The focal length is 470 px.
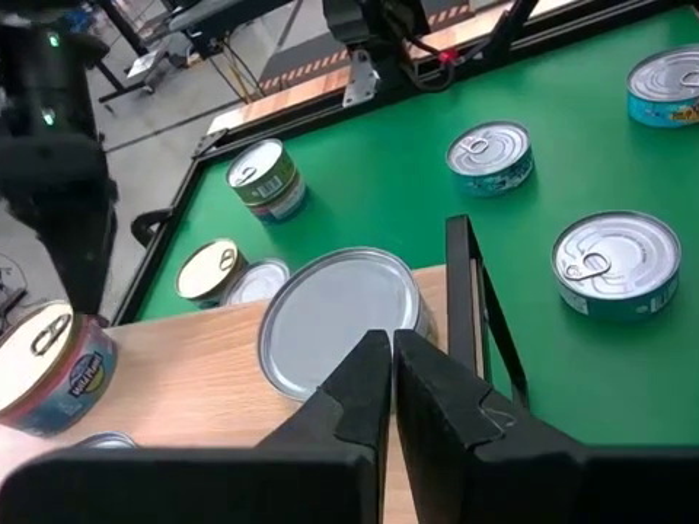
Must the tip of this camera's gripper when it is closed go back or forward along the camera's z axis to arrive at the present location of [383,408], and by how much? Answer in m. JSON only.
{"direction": "back", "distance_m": 0.040}

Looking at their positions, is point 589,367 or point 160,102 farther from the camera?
point 160,102

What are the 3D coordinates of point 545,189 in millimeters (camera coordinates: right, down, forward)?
(190, -70, 458)

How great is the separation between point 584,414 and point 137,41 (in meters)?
5.16

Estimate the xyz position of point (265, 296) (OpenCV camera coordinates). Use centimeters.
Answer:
(-8.7, 3.5, 48.8)

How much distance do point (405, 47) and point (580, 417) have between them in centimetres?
52.9

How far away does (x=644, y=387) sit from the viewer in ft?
1.02

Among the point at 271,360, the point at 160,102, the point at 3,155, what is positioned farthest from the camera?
the point at 160,102

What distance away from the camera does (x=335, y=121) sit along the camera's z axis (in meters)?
0.72

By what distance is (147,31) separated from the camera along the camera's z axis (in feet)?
15.13

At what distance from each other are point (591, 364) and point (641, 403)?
40 mm

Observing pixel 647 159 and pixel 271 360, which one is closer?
pixel 271 360

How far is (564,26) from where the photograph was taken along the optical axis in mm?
596

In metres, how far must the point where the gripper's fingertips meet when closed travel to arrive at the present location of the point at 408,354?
0.02

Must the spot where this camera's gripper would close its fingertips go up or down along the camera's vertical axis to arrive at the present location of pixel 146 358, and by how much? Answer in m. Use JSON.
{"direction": "down", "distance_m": 0.046}

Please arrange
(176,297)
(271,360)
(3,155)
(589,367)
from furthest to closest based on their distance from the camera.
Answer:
1. (176,297)
2. (589,367)
3. (3,155)
4. (271,360)

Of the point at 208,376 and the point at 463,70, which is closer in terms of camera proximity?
the point at 208,376

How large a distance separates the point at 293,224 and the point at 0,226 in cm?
406.3

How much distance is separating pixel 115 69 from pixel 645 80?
524.7 cm

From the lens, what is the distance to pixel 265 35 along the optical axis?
3.67m

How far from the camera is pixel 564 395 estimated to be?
331mm

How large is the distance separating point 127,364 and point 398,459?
0.21 m

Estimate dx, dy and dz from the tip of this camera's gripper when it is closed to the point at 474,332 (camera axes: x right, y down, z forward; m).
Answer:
(0.040, 0.008, 0.077)

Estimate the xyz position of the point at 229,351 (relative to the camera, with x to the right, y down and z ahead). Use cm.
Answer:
(-7.4, 5.5, 28.8)

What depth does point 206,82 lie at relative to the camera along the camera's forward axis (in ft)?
12.66

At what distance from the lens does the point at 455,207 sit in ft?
1.62

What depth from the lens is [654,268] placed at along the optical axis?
328mm
